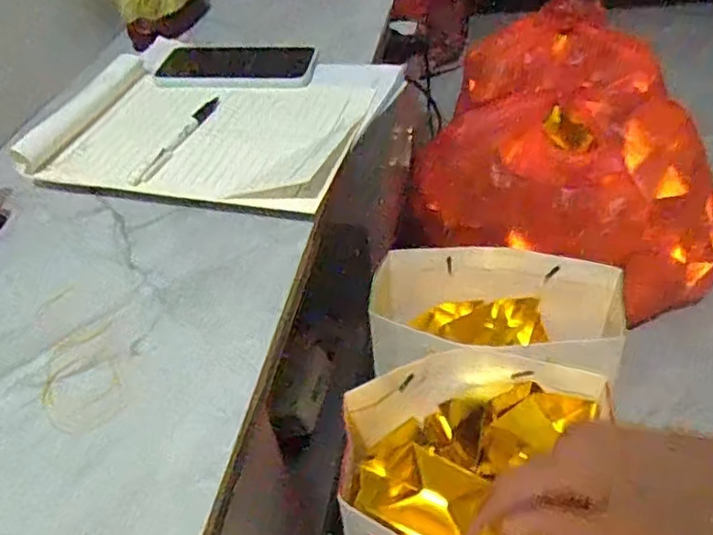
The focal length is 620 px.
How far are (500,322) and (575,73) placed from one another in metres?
0.581

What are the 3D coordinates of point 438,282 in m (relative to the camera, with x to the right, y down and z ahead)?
(0.101, 0.019, 0.767)

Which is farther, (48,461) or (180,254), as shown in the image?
(180,254)

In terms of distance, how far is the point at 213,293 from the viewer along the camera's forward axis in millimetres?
448

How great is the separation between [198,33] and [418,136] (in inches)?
15.25

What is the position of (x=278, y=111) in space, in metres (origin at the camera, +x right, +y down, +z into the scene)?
(-0.073, -0.146, 0.582)

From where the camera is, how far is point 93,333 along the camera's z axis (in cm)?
42.1

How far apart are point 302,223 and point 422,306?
0.344 meters

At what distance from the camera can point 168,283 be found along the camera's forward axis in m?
0.456

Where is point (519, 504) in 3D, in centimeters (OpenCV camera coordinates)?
(8.3, 12.1, 32.0)

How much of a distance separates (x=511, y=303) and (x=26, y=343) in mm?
514

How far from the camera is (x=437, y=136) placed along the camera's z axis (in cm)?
105.6

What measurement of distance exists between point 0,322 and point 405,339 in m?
0.362

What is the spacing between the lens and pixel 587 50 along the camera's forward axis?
107.9 cm

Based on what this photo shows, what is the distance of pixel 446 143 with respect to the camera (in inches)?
41.77

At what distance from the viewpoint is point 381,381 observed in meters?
0.620

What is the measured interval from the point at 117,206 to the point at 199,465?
270mm

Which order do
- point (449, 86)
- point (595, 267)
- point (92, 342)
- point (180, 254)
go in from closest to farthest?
point (92, 342) → point (180, 254) → point (595, 267) → point (449, 86)

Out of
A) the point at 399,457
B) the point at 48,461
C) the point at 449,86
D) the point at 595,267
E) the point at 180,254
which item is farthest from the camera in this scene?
the point at 449,86

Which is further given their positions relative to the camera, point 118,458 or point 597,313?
point 597,313

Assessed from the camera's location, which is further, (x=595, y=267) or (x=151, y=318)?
(x=595, y=267)

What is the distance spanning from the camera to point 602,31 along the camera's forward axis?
103.7 centimetres

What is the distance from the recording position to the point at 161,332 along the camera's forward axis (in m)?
0.420
